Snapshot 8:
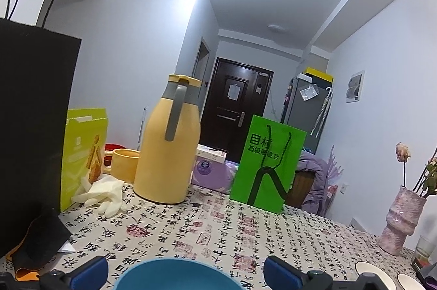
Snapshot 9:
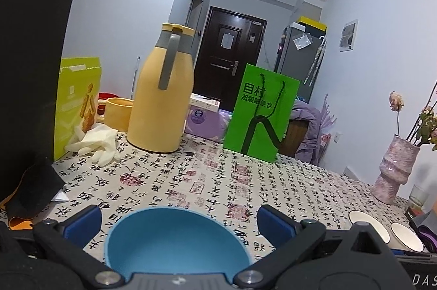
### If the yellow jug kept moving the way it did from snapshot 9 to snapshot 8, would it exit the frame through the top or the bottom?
the bottom

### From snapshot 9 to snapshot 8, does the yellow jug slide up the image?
no

